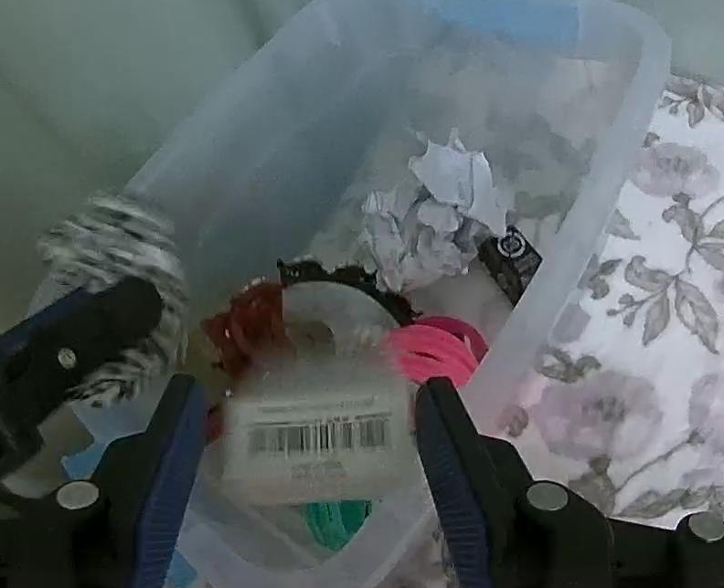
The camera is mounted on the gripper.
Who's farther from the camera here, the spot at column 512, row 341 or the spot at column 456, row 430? The spot at column 512, row 341.
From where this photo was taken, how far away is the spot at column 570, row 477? 29.1 centimetres.
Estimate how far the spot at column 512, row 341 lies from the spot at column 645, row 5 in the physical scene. 34.1 centimetres.
